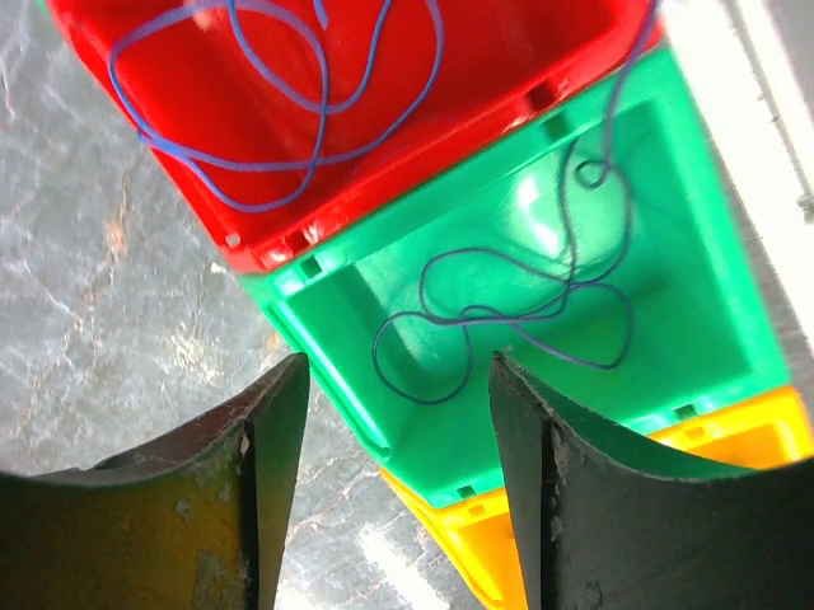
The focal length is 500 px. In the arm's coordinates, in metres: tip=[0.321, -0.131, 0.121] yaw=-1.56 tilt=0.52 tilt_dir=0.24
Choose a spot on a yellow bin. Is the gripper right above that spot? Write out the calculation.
Yellow bin: pixel (761, 432)
Going straight down, the gripper lands at: (424, 265)
Offset right in the picture ≈ 0.130 m
Offset up in the picture ≈ -0.038 m
Picture right, in the arm's axes = (cos(yaw), sin(yaw)) = (cos(-1.56), sin(-1.56)) = (0.011, -1.000)
Picture up, in the arm's axes = (-sin(yaw), cos(yaw)) = (1.000, 0.011)
Move = offset right × picture right + offset up × picture up = 0.130 × (0.011, -1.000) + (-0.038) × (1.000, 0.011) = (-0.037, -0.130) m
Goal = tip + move = (0.321, -0.131) + (-0.037, -0.130) = (0.284, -0.261) m
Length of the move = √((-0.037)² + (-0.130)²) = 0.135 m
Lined up (within 0.02 m)? 0.135 ≥ 0.02, so no
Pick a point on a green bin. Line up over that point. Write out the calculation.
Green bin: pixel (705, 352)
Going straight down, the gripper lands at: (424, 265)
Offset right in the picture ≈ 0.110 m
Offset up in the picture ≈ -0.013 m
Picture right, in the arm's axes = (cos(yaw), sin(yaw)) = (cos(-1.56), sin(-1.56)) = (0.011, -1.000)
Picture up, in the arm's axes = (-sin(yaw), cos(yaw)) = (1.000, 0.011)
Move = offset right × picture right + offset up × picture up = 0.110 × (0.011, -1.000) + (-0.013) × (1.000, 0.011) = (-0.012, -0.110) m
Goal = tip + move = (0.321, -0.131) + (-0.012, -0.110) = (0.309, -0.241) m
Length of the move = √((-0.012)² + (-0.110)²) = 0.111 m
Already lined up (within 0.02 m)? 0.111 ≥ 0.02, so no
